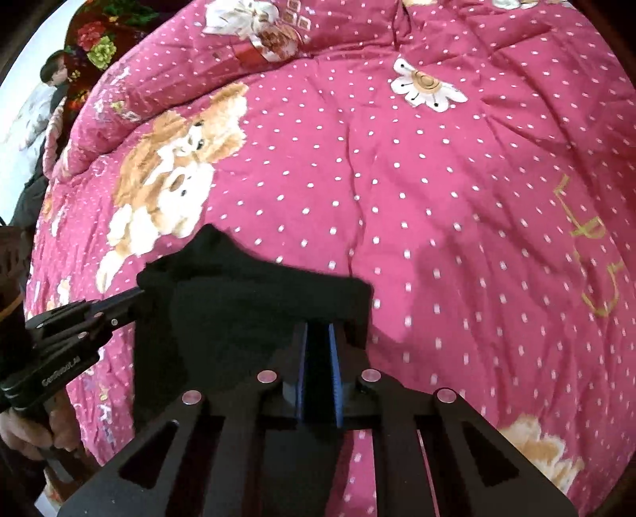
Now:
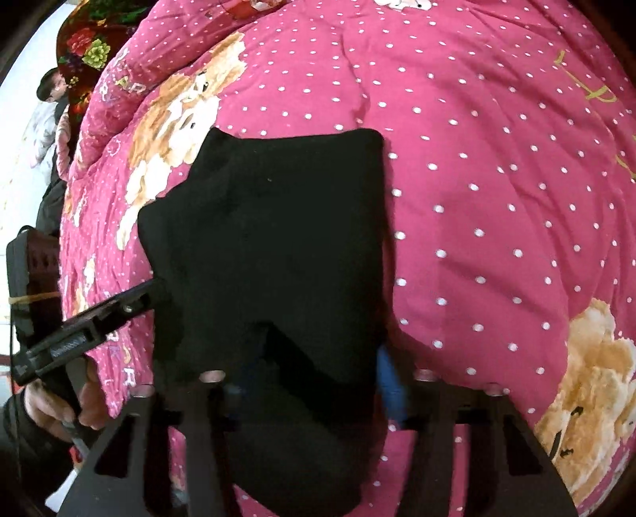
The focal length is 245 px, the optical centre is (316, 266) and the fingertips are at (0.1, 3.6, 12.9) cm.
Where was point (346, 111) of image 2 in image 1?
[341, 247]
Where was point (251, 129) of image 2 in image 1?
[245, 230]
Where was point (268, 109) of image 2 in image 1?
[265, 215]
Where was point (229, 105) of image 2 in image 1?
[224, 188]
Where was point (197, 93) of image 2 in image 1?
[191, 149]
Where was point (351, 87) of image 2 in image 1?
[350, 210]
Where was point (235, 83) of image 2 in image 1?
[232, 159]
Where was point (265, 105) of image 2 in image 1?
[262, 210]
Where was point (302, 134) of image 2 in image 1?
[296, 264]
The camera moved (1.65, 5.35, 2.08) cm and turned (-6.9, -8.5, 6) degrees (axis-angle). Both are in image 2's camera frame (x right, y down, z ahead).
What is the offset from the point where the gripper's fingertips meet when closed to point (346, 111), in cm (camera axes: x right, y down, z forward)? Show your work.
In image 1: (341, 247)
Lens distortion: too large to triangulate
Estimated depth ≈ 11.5 cm
Right of the camera ≈ 1.6 cm
Down from the camera ≈ -8.5 cm
From the fingertips = (right, down, depth) - fingertips = (1.6, -8.5, 11.5) - (0.1, 3.6, 12.9) = (1.5, -12.1, -1.4) cm
Between the fingers? no
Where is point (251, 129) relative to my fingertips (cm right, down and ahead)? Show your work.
In image 1: (245, 230)
Lens distortion: too large to triangulate
Estimated depth ≈ 14.3 cm
Right of the camera ≈ -4.5 cm
Down from the camera ≈ -9.3 cm
From the fingertips = (right, down, depth) - fingertips = (-4.5, -9.3, 14.3) - (0.1, 3.6, 12.9) = (-4.6, -12.9, 1.4) cm
Between the fingers? no
